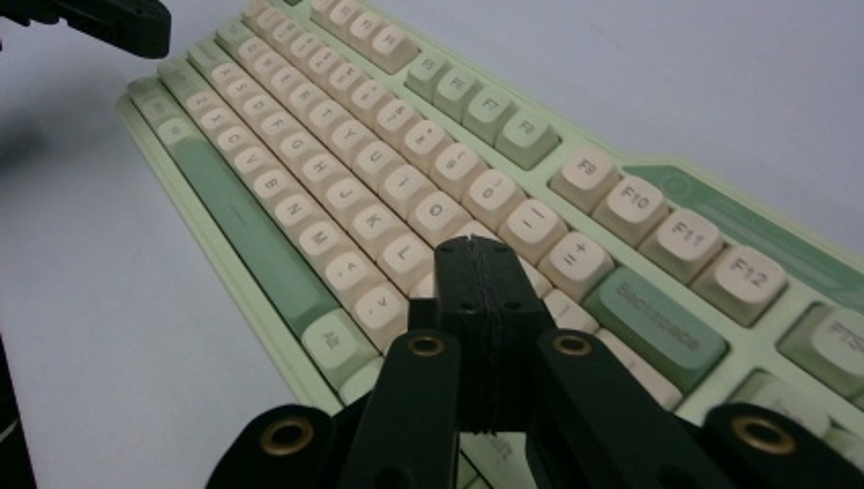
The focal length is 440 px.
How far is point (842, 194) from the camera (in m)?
0.17
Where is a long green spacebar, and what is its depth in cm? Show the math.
Pixel: (300, 298)
Edges: (232, 244), (268, 217)
Apparent size = √((268 − 232)² + (244 − 217)²) = 45 px
True size ≈ 1.7 cm
Depth = focal length × true size / apparent size = 440 × 1.7 / 45 = 16.6 cm
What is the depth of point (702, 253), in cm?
12.9
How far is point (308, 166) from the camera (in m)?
0.18
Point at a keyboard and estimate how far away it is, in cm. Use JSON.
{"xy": [341, 147], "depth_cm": 18.6}
